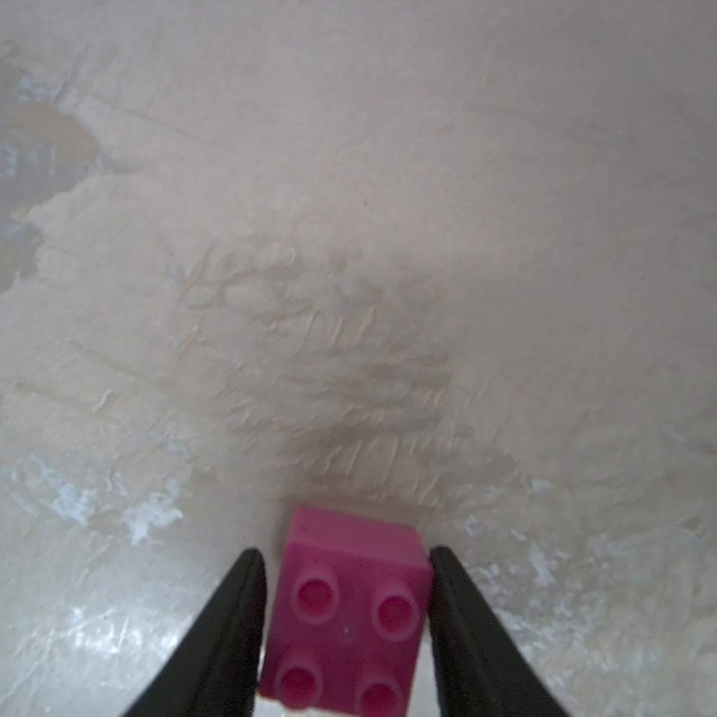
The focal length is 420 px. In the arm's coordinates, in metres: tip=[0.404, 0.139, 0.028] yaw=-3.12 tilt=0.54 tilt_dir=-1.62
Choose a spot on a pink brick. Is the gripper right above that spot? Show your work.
Pink brick: at (347, 616)
Where the gripper would land: (348, 579)
Gap right in the picture ≈ -0.001 m
Gap up in the picture ≈ -0.002 m
Picture right, in the arm's axes = (cos(yaw), sin(yaw)) = (cos(-3.12), sin(-3.12)) = (-1.000, -0.022)
Picture up, in the arm's axes = (-sin(yaw), cos(yaw)) = (0.022, -1.000)
Move = gap right · picture right + gap up · picture up = -0.001 · (-1.000, -0.022) + (-0.002) · (0.022, -1.000) = (0.001, 0.002) m
Target = tip + move = (0.404, 0.139) + (0.001, 0.002) = (0.405, 0.141) m
Length of the move = √(0.001² + 0.002²) = 0.002 m
Lined up (within 0.02 m)? 0.002 < 0.02, so yes
